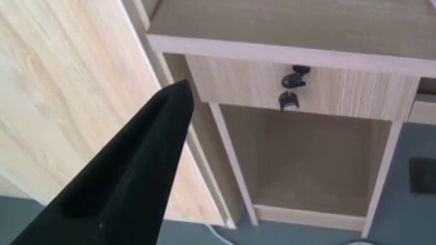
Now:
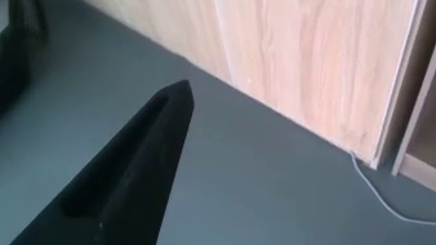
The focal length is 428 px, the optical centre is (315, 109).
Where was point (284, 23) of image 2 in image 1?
[45, 137]
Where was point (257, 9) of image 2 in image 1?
[5, 132]
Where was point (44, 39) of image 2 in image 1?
out of view
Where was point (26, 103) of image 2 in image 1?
out of view
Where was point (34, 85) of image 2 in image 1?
out of view
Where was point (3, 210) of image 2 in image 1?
out of view
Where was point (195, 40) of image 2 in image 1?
out of view
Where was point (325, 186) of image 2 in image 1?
out of view
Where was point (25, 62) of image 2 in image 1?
out of view
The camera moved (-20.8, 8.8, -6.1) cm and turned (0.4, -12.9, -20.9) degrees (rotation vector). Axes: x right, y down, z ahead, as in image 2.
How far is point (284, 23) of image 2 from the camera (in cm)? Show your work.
Same point in image 1: (45, 137)
Lens distortion: small
Corrected for the turn = (45, 137) rotated by (-0.4, 12.9, 20.9) degrees = (169, 65)
Shift in x = 169 − 284 = -115 px
Pixels from centre = 169 − 315 = -146 px
Depth = (focal length × move right − pixels from centre × move ahead) / shift = (428 × (-20.8) − (-146) × (-6.1)) / (-115) = (-8902.4 − 890.6) / (-115) = -9793 / (-115) = 85.2 cm
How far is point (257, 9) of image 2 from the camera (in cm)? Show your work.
Same point in image 1: (5, 132)
Lens distortion: small
Corrected for the turn = (5, 132) rotated by (-0.4, 12.9, 20.9) degrees = (141, 49)
Shift in x = 141 − 257 = -116 px
Pixels from centre = 141 − 315 = -174 px
Depth = (focal length × move right − pixels from centre × move ahead) / shift = (428 × (-20.8) − (-174) × (-6.1)) / (-116) = (-8902.4 − 1061.4) / (-116) = -9963.8 / (-116) = 85.9 cm
